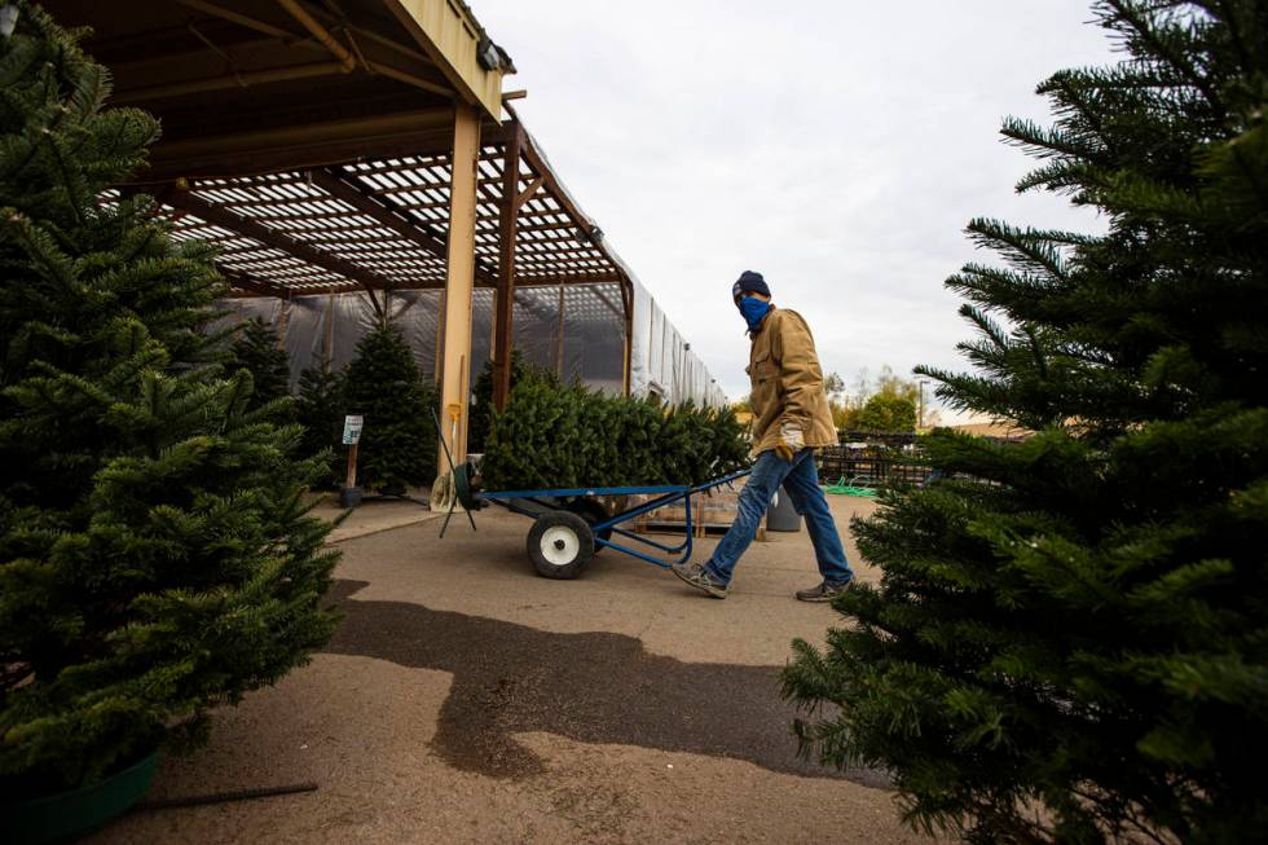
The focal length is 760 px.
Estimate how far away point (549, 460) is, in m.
4.394
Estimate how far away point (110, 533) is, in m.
1.991
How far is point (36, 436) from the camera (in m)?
2.072
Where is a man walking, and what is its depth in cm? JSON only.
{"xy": [779, 444], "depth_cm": 412.5}
